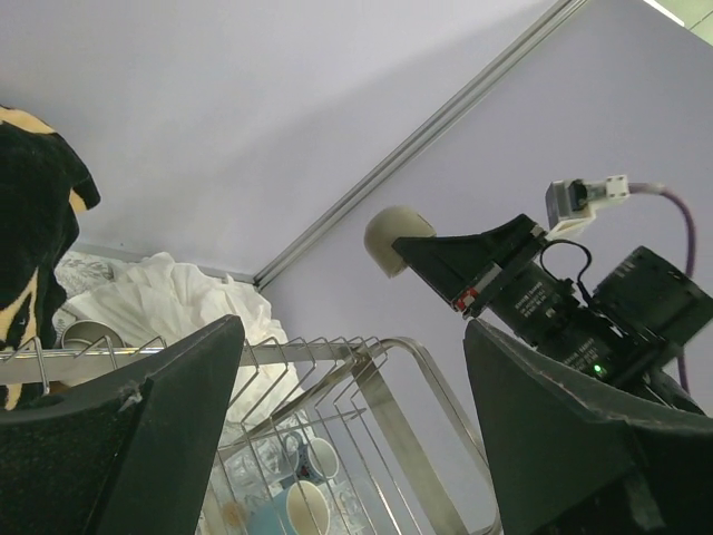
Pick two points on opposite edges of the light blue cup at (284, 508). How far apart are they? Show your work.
Real size ~ 10.5 cm
Endpoints: (260, 508), (329, 508)
Apparent size = 329 - 260 = 69 px
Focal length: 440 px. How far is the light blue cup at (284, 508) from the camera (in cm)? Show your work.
Depth = focal length * real size / apparent size = 440 * 10.5 / 69 = 67.0 cm
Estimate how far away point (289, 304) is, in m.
1.058
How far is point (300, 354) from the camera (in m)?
0.390
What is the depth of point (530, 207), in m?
0.774
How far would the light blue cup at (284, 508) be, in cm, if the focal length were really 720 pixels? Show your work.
Depth = focal length * real size / apparent size = 720 * 10.5 / 69 = 109.6 cm
